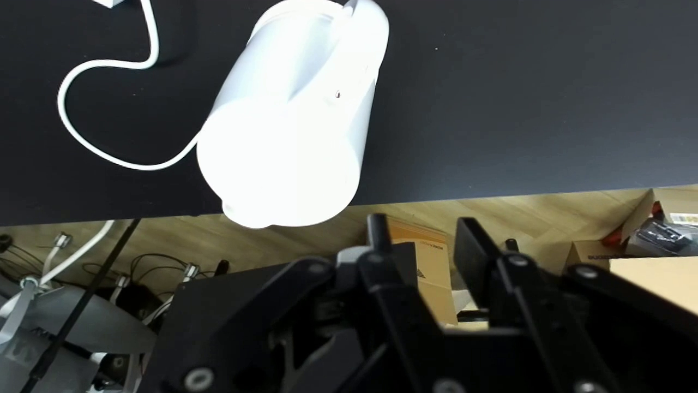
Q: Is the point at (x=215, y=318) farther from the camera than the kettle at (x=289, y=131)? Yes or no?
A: yes
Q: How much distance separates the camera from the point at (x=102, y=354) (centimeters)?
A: 204.2 cm
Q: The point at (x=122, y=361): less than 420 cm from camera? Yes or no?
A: yes
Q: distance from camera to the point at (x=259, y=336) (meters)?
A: 0.091 m
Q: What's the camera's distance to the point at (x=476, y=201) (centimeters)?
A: 166.6 cm
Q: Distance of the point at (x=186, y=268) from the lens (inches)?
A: 88.9 in
